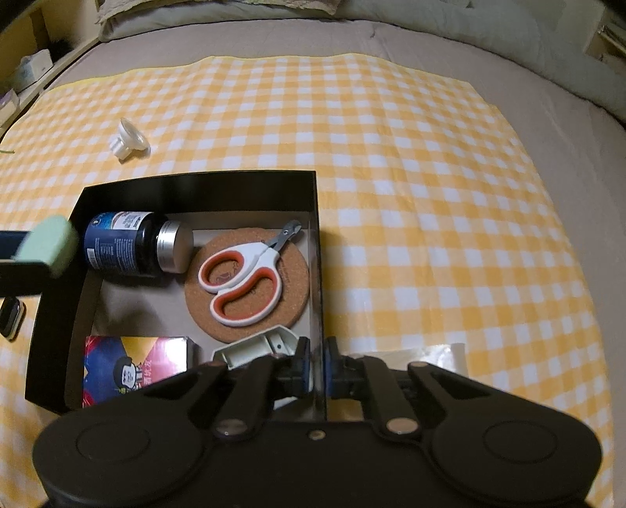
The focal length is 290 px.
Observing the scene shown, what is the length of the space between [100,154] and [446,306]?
45.0cm

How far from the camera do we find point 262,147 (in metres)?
0.302

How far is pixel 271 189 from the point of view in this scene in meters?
0.207

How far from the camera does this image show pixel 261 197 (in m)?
0.214

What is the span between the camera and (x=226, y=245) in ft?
0.742

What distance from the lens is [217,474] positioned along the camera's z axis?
4.1cm

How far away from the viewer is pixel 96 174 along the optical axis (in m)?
0.274

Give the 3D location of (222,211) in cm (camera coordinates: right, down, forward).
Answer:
(-7.9, -4.8, 22.5)

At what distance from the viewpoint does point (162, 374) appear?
0.167 metres

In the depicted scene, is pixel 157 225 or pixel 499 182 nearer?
pixel 157 225

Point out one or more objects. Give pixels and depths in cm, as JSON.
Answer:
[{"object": "dark blue bottle", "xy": [129, 244], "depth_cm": 17.9}, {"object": "colourful card box", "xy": [133, 369], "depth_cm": 16.5}, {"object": "black box", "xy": [196, 183], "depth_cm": 19.7}, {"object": "yellow checked cloth", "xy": [430, 195], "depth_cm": 28.3}, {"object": "small white plastic cap", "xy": [127, 140], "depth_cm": 26.5}, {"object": "cork coaster", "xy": [292, 289], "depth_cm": 21.5}]

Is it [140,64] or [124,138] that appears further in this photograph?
[140,64]

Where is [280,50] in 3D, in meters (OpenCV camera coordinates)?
(-0.075, -0.426, 0.442)

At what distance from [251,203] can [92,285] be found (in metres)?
0.159

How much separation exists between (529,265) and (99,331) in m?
0.422

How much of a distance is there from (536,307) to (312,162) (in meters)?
0.278

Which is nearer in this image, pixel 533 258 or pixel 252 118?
pixel 533 258

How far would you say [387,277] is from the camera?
0.771ft
